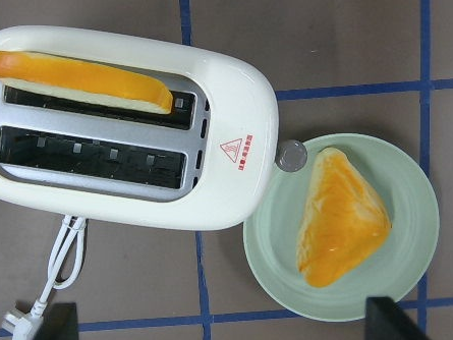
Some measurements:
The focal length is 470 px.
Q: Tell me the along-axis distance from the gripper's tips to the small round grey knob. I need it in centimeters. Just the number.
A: 19.1
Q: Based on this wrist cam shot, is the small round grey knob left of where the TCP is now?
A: no
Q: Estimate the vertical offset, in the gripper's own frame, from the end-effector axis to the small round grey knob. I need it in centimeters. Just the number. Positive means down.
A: -2.8
